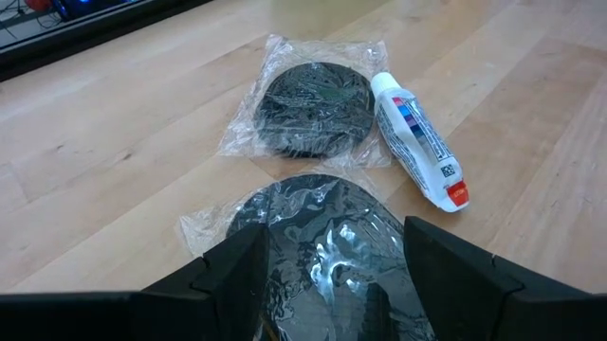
Moving straight along its axis, the tool tip reaches the level of the small white tube at x=416, y=142 after 1.8 inches.
Centering the tool tip on the small white tube at x=416, y=142 calls for a sideways translation of 1.7 inches right.
Measured from the fingertips in the gripper frame, the wrapped round packet at x=326, y=247 lies 0.1 inches left, 0.6 inches down and 0.5 inches forward.
